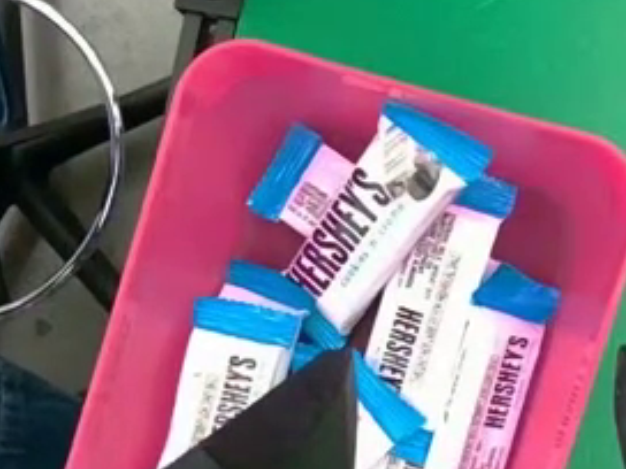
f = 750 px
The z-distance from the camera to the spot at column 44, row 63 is 122.5 cm.
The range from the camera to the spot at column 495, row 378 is 23.0 cm.
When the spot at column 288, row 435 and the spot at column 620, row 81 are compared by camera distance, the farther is the spot at column 620, row 81.
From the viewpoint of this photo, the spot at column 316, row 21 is 27.0 cm away.
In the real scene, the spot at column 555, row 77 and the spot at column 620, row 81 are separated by 2.2 cm, point to point.
